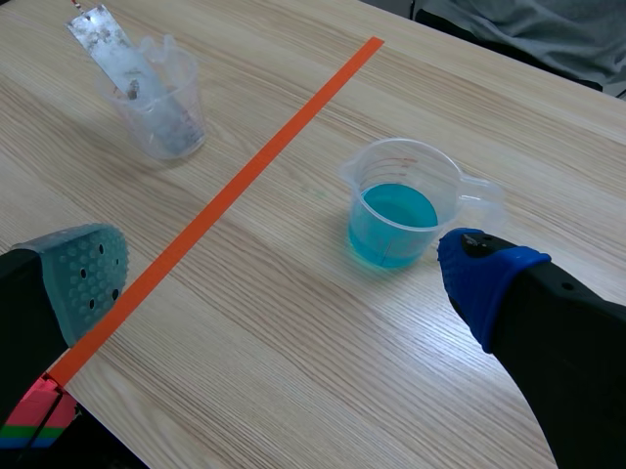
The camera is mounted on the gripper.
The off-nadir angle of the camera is 28 deg.
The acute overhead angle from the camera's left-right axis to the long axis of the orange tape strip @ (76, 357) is 55 deg.
